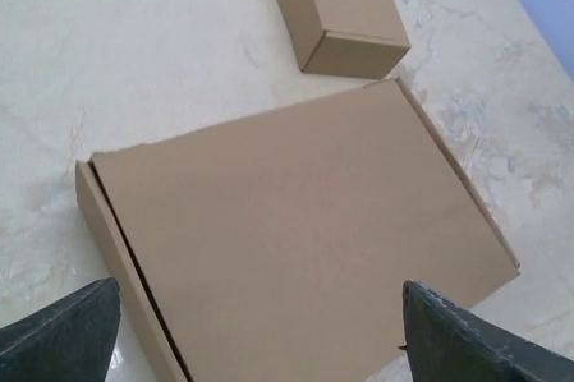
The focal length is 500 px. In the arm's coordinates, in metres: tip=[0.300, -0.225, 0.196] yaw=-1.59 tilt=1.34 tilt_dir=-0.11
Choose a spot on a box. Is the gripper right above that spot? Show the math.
Box: at (262, 239)
Where the gripper would land: (181, 366)
Offset right in the image ≈ 0.042 m
Offset up in the image ≈ 0.076 m
Image right, in the arm's axes = (cos(yaw), sin(yaw)) = (cos(-1.59), sin(-1.59)) = (-0.019, -1.000)
Image up, in the arm's axes = (-sin(yaw), cos(yaw)) = (1.000, -0.019)
Move = offset right * image right + offset up * image up = 0.042 * (-0.019, -1.000) + 0.076 * (1.000, -0.019) = (0.075, -0.043) m
Goal = tip + move = (0.300, -0.225) + (0.075, -0.043) = (0.375, -0.268) m
Distance to move = sqrt(0.075^2 + (-0.043)^2) = 0.086 m
Lined up (within 0.02 m)? 0.086 >= 0.02, so no
